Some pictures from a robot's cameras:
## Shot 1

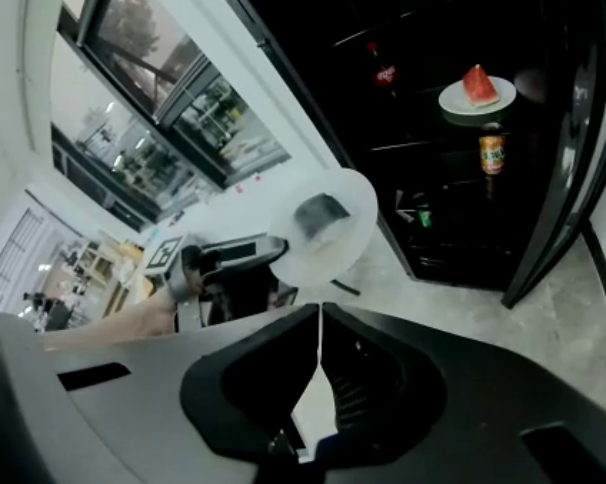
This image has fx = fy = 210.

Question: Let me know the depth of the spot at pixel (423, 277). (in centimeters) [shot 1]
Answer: 78.0 centimeters

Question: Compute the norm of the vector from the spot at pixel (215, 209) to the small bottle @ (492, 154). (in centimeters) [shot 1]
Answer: 167.6 centimeters

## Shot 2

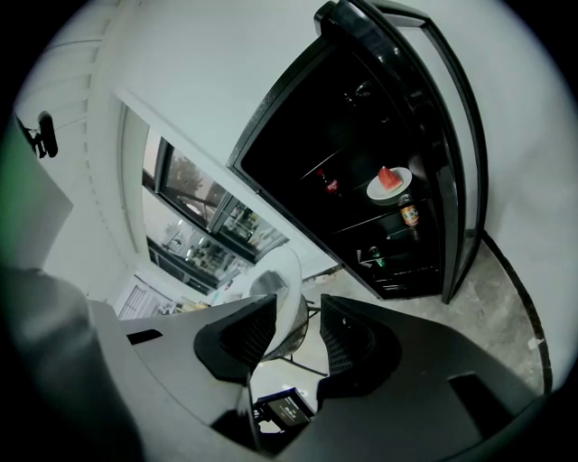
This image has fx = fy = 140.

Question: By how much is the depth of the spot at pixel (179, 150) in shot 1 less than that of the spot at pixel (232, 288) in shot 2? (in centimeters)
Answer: 55.8 centimeters

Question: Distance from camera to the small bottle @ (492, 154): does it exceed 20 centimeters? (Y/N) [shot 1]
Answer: Y

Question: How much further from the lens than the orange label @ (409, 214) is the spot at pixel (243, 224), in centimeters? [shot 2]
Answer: 101.6 centimeters

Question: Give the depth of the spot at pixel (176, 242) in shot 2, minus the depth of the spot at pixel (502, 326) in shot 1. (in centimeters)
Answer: 118.2 centimeters

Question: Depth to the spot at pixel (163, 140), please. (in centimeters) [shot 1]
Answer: 125.0 centimeters

